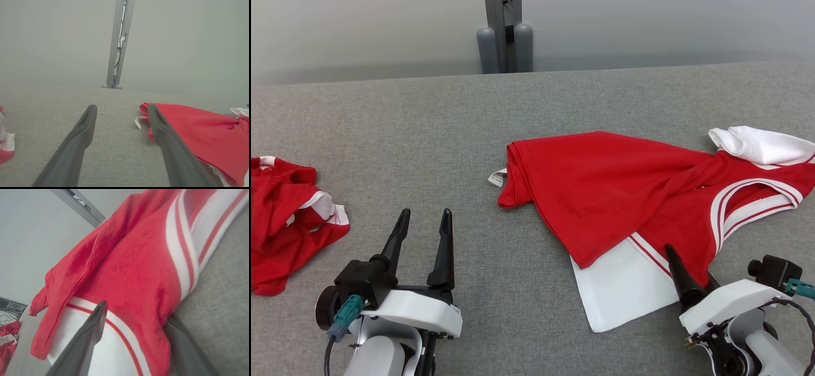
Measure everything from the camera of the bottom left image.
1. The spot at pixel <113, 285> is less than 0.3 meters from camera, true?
yes
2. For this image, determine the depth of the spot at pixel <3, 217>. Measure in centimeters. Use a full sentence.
The z-distance from the camera to the spot at pixel <3, 217> is 54.7 centimeters.
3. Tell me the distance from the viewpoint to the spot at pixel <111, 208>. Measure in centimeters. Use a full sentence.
The camera is separated from the spot at pixel <111, 208> by 54.1 centimeters.
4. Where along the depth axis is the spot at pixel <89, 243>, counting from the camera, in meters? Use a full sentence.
The camera sees the spot at pixel <89, 243> at a depth of 0.127 meters.
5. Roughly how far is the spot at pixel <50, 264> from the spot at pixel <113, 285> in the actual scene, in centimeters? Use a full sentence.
The segment joining the spot at pixel <50, 264> and the spot at pixel <113, 285> has a length of 78.9 centimeters.
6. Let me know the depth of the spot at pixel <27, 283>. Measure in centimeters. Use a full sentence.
The spot at pixel <27, 283> sits 90.9 centimeters from the camera.
